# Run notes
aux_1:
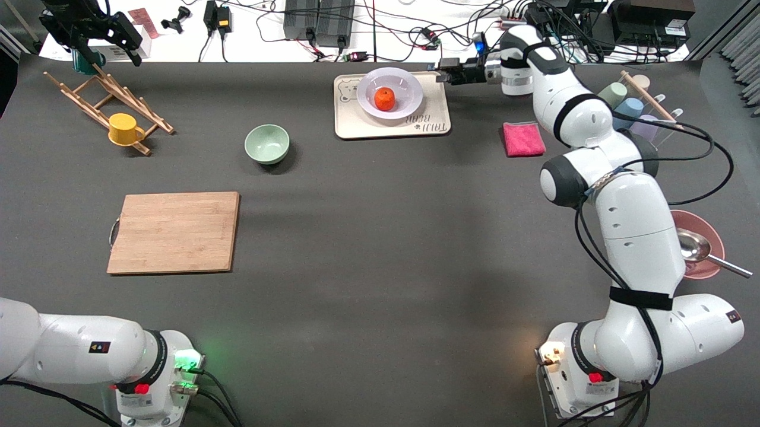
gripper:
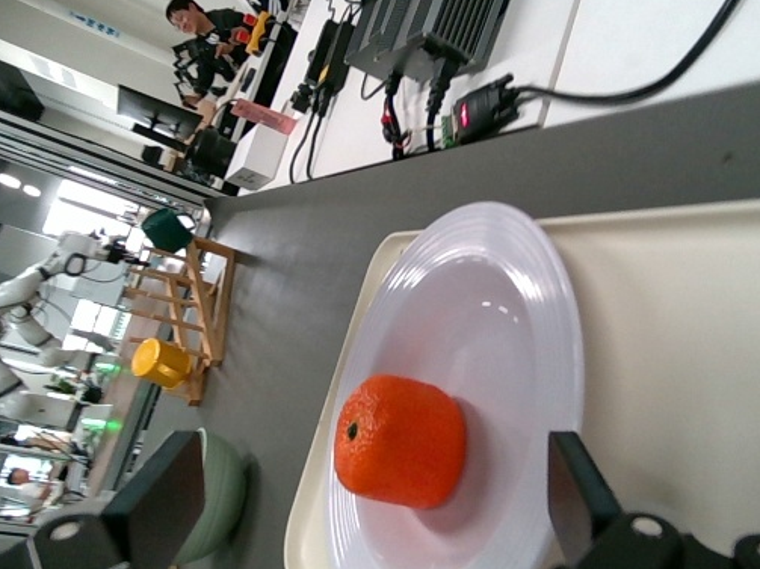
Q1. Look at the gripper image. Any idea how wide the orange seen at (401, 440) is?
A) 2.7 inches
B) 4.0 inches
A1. A)

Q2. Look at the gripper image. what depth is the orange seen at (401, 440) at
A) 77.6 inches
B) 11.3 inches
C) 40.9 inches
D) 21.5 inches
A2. B)

